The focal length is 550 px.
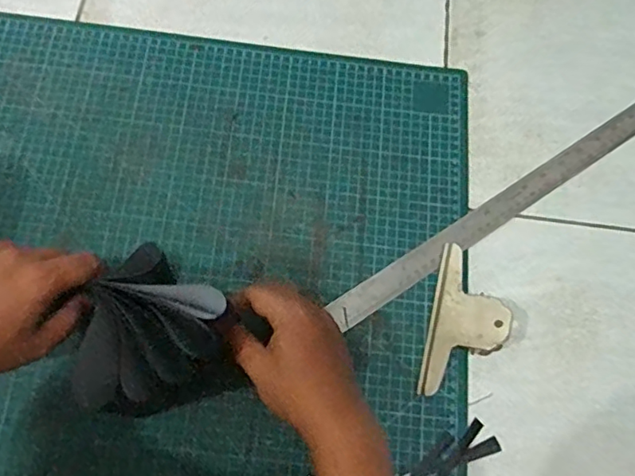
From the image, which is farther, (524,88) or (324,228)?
(524,88)

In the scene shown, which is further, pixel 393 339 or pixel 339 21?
pixel 339 21

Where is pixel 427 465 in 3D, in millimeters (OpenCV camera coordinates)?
(93, 193, 474)

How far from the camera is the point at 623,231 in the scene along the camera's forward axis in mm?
562

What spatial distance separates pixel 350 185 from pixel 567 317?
0.237m

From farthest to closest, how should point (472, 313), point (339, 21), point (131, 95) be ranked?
point (339, 21) > point (131, 95) > point (472, 313)

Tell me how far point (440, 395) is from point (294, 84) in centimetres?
33.8

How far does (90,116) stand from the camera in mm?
542

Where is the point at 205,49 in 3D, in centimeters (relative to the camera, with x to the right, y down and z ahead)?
(-11.9, -20.0, 57.8)

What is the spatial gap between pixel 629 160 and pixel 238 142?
0.399 metres

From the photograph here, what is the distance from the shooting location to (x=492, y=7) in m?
0.631

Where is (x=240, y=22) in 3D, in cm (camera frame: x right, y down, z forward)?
(-8.5, -23.8, 60.3)

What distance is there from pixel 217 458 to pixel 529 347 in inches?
11.67

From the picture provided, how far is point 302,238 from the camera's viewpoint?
1.730 ft

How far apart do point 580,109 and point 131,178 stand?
46.9 cm

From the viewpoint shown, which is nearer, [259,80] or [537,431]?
[537,431]

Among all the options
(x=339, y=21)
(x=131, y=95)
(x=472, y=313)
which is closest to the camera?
(x=472, y=313)

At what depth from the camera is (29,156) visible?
1.719 feet

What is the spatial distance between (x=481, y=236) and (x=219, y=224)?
0.836ft

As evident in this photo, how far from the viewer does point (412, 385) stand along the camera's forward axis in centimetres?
49.4

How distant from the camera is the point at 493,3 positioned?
63.3 cm

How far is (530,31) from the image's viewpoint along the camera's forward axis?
0.625 meters

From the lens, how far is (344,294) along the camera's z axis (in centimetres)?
51.1
